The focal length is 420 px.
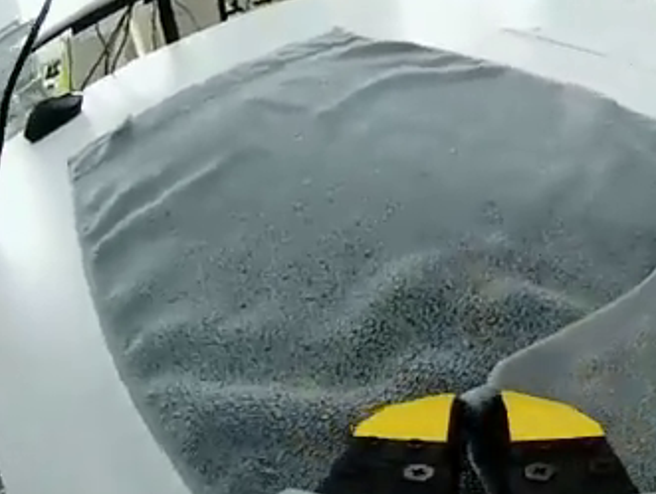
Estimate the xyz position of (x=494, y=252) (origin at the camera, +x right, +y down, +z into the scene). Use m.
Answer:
(0.072, 0.003, 0.171)

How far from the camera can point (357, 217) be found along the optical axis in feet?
0.679

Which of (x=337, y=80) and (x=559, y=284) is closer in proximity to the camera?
(x=559, y=284)

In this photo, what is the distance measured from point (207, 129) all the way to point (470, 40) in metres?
0.275

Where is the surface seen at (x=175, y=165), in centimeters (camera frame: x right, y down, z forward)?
(-11.5, -5.4, 28.9)

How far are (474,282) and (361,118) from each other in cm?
16.2

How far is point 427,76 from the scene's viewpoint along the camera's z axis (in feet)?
1.041

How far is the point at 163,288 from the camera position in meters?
0.200

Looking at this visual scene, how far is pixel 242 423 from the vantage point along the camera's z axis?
5.63 inches

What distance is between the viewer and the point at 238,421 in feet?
0.472

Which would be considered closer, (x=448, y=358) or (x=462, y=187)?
(x=448, y=358)

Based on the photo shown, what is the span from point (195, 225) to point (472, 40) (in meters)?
0.329

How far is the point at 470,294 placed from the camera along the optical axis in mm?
159

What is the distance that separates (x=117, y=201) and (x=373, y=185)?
18.4 cm

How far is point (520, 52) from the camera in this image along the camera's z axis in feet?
1.107

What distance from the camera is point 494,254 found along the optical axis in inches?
6.72

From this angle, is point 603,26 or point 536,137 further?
point 603,26
